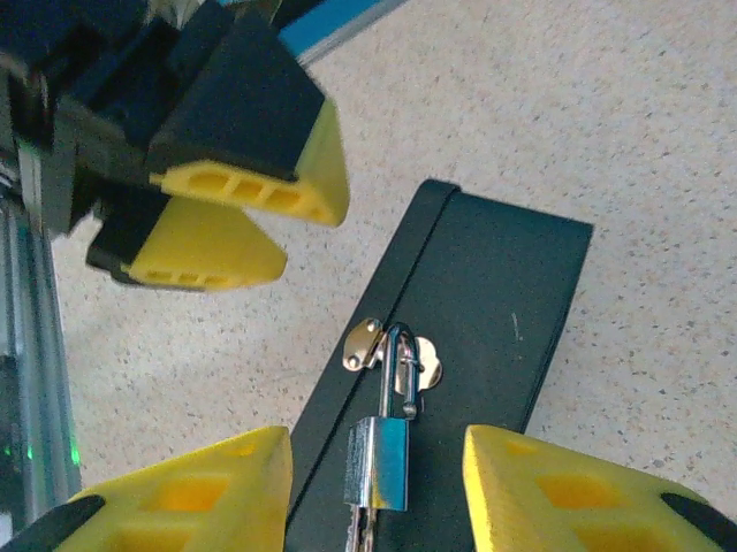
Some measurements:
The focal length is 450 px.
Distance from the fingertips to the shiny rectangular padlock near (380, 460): 4.8 centimeters.
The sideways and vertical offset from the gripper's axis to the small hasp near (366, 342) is 0.3 centimeters to the left and 2.7 centimeters down.
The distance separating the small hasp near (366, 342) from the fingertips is 8.4 centimeters.
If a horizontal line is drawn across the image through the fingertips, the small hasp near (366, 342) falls above it.
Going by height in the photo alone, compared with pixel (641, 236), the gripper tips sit lower.
